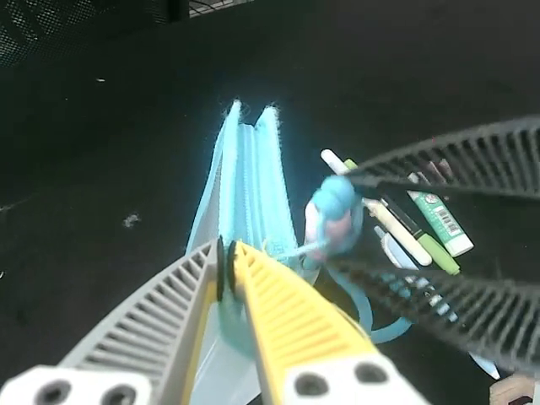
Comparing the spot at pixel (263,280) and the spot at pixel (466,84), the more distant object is the spot at pixel (466,84).
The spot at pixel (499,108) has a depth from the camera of 42.6 centimetres.
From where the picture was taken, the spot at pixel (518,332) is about 11.1 centimetres away.
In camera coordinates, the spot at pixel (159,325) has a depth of 9.1 centimetres.
